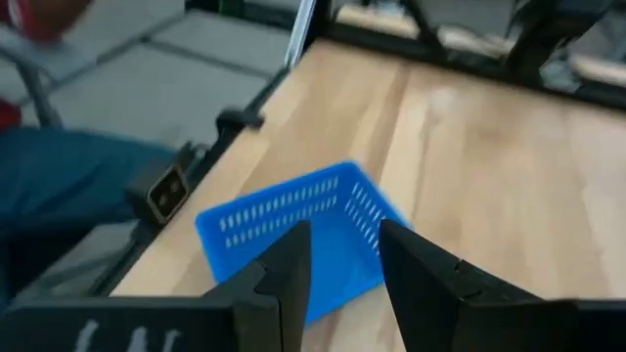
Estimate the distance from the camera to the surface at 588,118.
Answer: 0.475 m
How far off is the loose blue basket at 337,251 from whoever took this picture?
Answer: 0.299 m
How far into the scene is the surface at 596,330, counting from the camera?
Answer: 0.035 m
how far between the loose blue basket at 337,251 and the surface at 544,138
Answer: 0.351 m
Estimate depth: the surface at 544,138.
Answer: 0.437 m
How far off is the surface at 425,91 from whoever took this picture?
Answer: 0.494 m
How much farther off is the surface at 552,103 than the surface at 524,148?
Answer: 0.077 m
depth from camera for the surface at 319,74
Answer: 0.508 m
